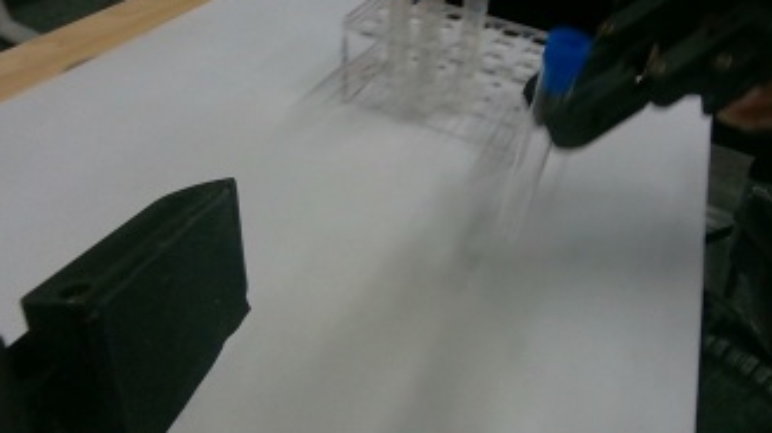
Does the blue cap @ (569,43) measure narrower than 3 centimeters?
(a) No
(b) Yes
(b) Yes
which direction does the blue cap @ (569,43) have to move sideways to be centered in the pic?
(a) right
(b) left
(b) left
